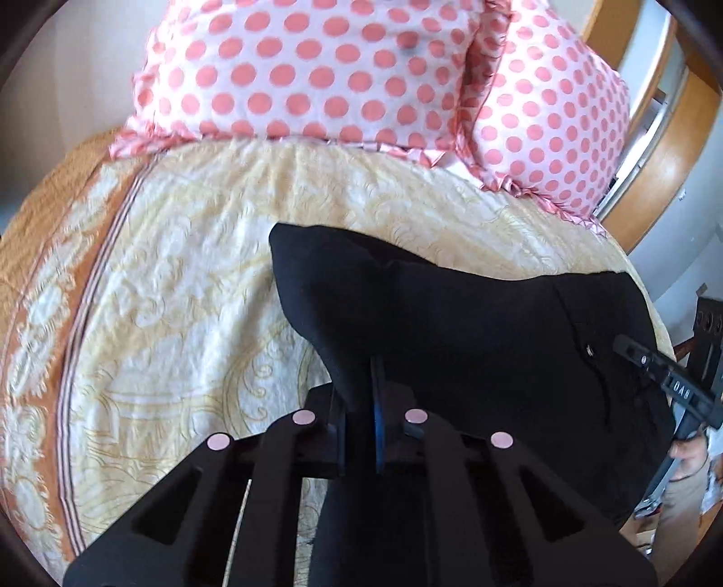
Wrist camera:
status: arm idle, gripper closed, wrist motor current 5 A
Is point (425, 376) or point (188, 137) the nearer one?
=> The closer one is point (425, 376).
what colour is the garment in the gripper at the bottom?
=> The garment is black.
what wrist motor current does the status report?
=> The wrist motor current is 5 A.
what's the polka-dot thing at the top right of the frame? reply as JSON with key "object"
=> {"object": "pillow"}
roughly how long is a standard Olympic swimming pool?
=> 50 metres
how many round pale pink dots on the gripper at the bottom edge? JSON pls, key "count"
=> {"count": 4}
